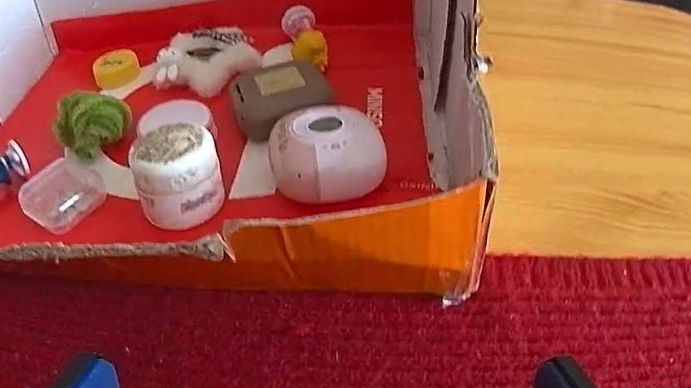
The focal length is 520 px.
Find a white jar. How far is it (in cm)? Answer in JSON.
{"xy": [175, 161], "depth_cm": 18.4}
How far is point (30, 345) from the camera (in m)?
0.168
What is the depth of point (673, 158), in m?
0.226
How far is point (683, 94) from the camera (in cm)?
27.0
